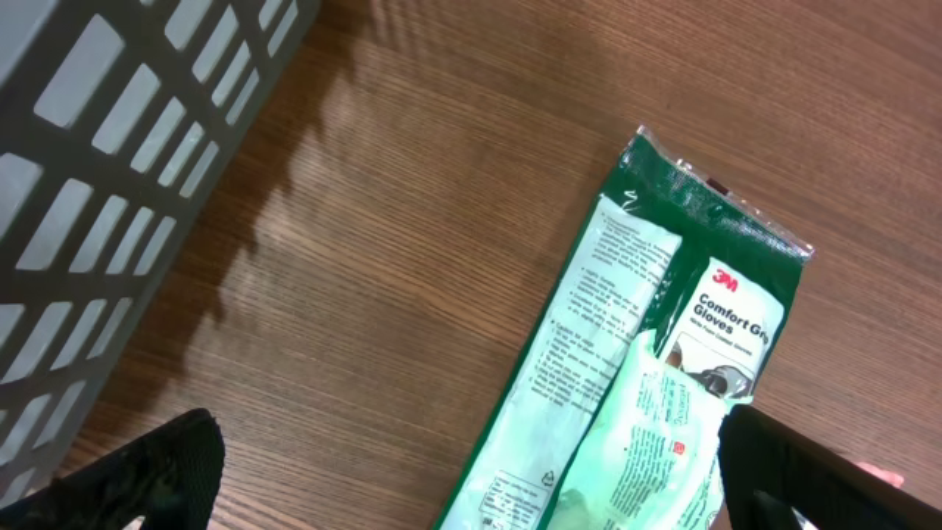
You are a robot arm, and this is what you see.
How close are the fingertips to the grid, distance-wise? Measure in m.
approx. 0.134 meters

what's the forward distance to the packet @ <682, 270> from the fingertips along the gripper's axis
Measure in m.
approx. 0.170 meters

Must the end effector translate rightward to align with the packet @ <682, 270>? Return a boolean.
true

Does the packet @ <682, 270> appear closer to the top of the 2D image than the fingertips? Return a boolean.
true

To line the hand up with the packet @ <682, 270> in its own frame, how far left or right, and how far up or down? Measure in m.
0.118 meters to the right and 0.048 meters down

